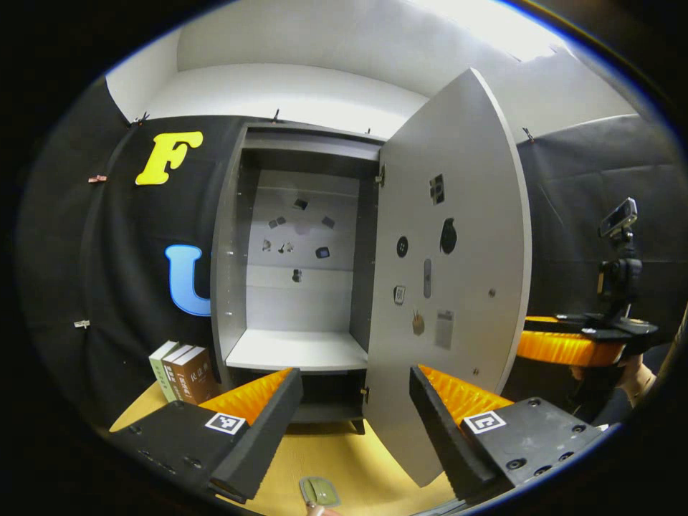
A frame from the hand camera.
Operator: Between the surface at (265, 133) and the surface at (276, 321), which is at greater depth?
Robot: The surface at (276, 321).
Operator: Between the surface at (448, 290) and the surface at (405, 271), which is at greater depth?
Robot: The surface at (405, 271).
Operator: Between the surface at (335, 98) and the surface at (243, 309), which is at greater depth?
Robot: The surface at (335, 98).
Operator: How far does the camera sit from the surface at (380, 266)?
Robot: Approx. 497 millimeters.
Operator: How far would I have to move to get from the surface at (380, 266) to the surface at (405, 271) in a straight line?
Robot: Approx. 115 millimeters.
Operator: What's the 3D distance the surface at (335, 98) to the surface at (448, 290)?
Robot: Approx. 1429 millimeters.
Operator: Report the point-to-point distance between the surface at (243, 309) and the surface at (276, 321).
Robot: Approx. 127 millimeters.
